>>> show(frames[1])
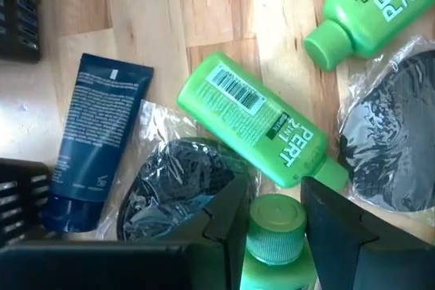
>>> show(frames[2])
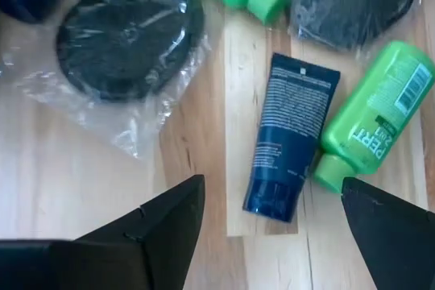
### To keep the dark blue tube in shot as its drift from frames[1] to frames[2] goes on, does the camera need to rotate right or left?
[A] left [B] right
[B]

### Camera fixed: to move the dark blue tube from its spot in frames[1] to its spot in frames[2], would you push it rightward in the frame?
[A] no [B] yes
[B]

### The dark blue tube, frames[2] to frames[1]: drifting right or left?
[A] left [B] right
[A]

